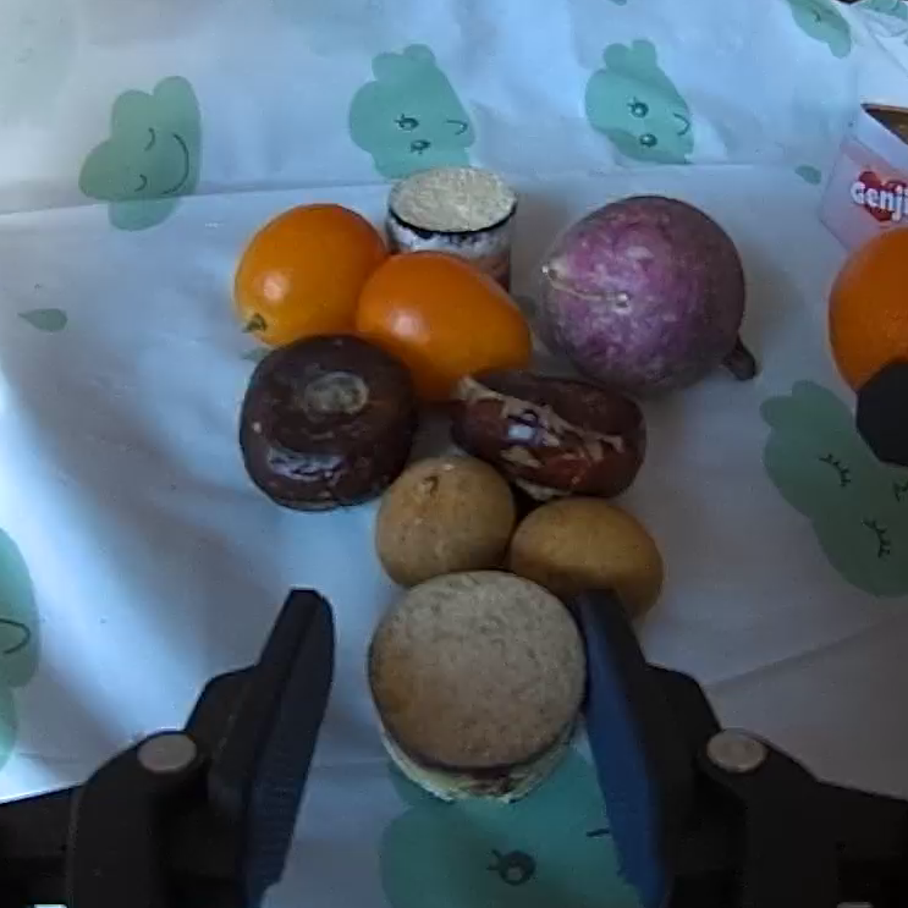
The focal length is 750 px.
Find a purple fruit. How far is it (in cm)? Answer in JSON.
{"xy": [642, 285], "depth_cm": 15.4}
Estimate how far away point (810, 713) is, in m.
0.127
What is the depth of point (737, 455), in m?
0.171
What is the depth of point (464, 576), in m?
0.116
